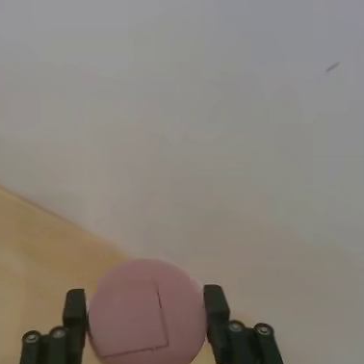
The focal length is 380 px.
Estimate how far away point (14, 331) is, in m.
0.325
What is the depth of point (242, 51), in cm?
18.4
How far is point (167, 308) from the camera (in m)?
0.152
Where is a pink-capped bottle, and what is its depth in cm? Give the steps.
Position in the image: (146, 330)
Opposite edges: (89, 319), (205, 319)
Span in pixels = 205 - 89 = 116 px
Physical span ~ 4.7 cm
Depth = focal length * physical span / span in pixels = 380 * 4.7 / 116 = 15.4 cm
